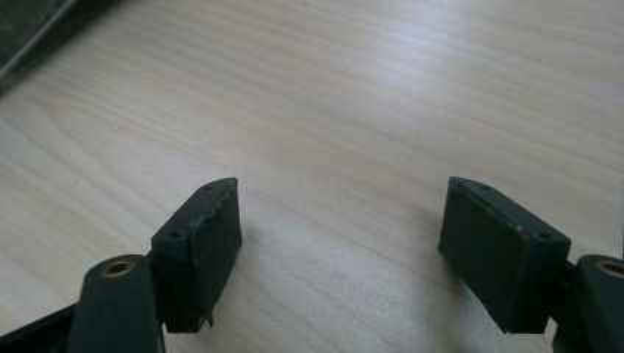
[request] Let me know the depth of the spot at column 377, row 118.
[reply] 0.134m
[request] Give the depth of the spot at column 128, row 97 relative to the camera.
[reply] 0.140m
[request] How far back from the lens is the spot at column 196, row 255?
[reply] 0.064m
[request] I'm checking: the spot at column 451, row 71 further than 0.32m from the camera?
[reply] no
